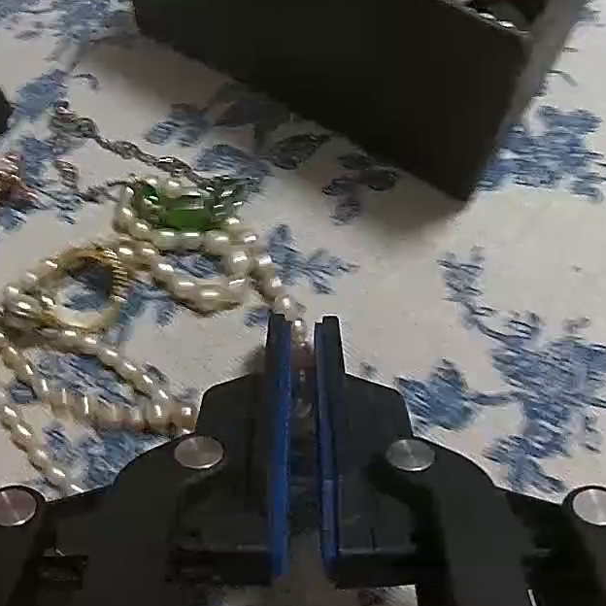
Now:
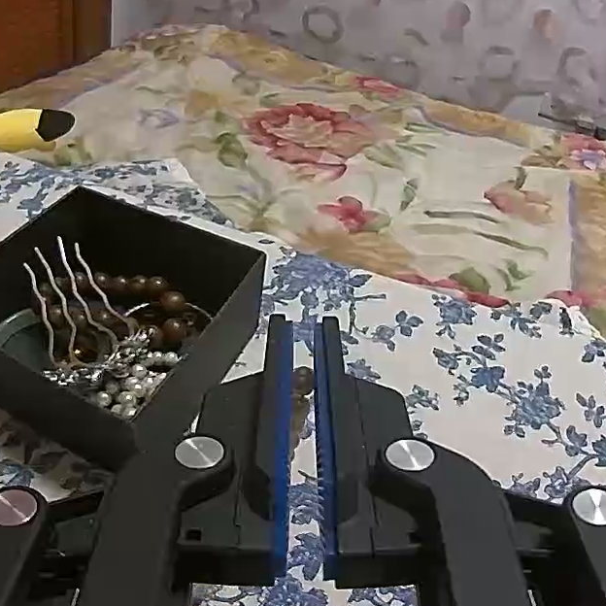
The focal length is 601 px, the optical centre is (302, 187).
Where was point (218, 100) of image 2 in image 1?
out of view
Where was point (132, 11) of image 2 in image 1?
out of view
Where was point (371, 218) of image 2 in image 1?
out of view
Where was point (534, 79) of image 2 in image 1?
out of view
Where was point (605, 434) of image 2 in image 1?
out of view
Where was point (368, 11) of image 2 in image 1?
out of view
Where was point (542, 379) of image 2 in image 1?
out of view
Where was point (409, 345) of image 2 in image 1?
out of view
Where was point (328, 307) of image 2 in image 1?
out of view
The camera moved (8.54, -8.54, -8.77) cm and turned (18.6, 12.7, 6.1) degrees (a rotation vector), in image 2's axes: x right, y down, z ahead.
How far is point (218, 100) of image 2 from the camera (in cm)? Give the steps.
In image 1: out of view, so can't triangulate
Depth by eye ≈ 129.3 cm
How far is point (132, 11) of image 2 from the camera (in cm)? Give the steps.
In image 1: out of view, so can't triangulate
Depth by eye ≈ 237.0 cm
